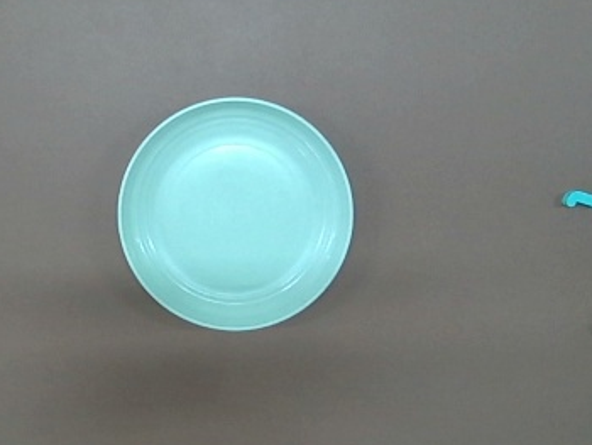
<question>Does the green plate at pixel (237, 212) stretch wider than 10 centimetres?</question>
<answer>yep</answer>
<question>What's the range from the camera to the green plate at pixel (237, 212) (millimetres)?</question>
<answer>Maybe 571 millimetres.</answer>
